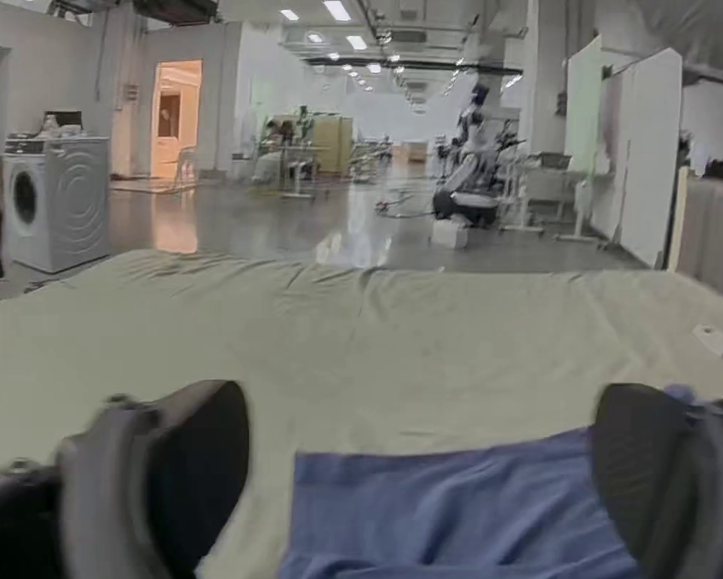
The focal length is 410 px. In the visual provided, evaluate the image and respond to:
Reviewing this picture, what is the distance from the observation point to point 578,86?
12.524ft

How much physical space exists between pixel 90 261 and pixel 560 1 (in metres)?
7.001

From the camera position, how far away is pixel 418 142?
7.673m

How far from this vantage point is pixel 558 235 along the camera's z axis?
13.094ft

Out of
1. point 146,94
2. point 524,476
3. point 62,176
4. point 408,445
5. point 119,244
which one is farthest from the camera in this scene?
point 146,94

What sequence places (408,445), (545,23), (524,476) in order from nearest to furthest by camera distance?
(524,476)
(408,445)
(545,23)

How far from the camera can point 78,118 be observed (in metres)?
6.076

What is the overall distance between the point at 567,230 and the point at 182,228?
4.186m

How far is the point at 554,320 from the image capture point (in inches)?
35.71

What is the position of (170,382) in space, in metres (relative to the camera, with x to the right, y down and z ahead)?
(-0.322, 0.166, 0.648)

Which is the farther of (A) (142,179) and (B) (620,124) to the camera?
(A) (142,179)

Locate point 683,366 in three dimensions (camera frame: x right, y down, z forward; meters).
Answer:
(0.629, 0.192, 0.649)

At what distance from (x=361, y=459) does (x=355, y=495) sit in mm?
61

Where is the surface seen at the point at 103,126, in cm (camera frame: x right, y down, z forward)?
(-505.0, -275.2, 645.8)

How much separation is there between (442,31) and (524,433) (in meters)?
8.919

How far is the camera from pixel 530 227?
424.4 cm

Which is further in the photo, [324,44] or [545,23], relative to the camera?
[324,44]

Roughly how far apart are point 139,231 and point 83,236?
4.110ft

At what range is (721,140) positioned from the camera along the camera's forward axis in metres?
6.670

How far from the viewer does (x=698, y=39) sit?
0.912 m

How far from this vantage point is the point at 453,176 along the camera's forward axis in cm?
421.2

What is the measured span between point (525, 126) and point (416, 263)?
410.8 centimetres

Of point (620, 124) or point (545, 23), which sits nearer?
point (620, 124)
